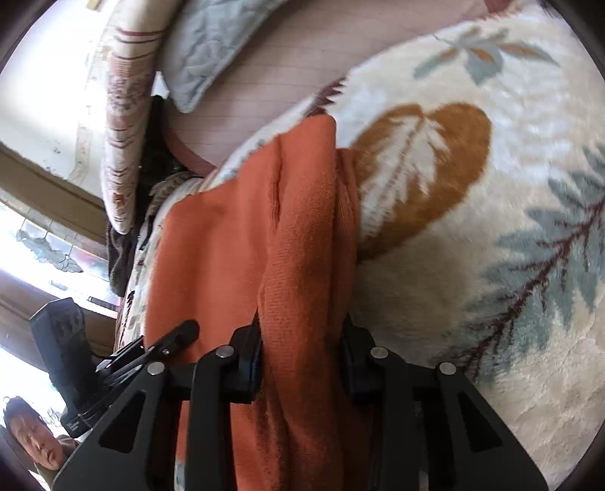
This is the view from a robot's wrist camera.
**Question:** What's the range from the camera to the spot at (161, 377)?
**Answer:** About 63 millimeters.

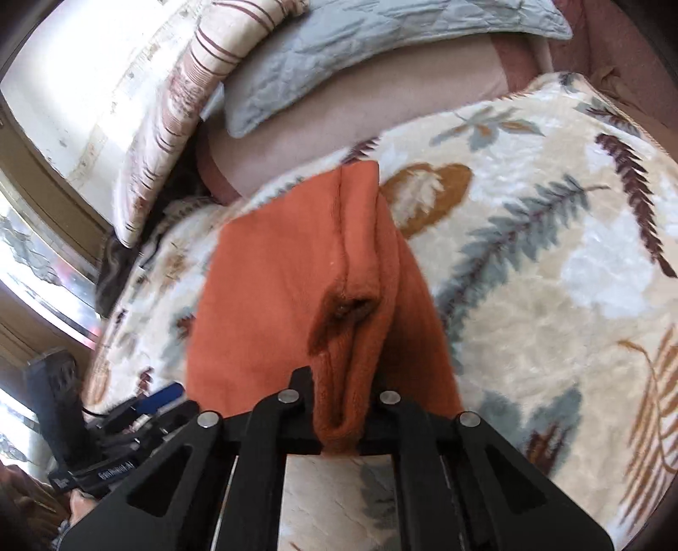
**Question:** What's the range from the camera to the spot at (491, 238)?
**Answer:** About 191 millimeters.

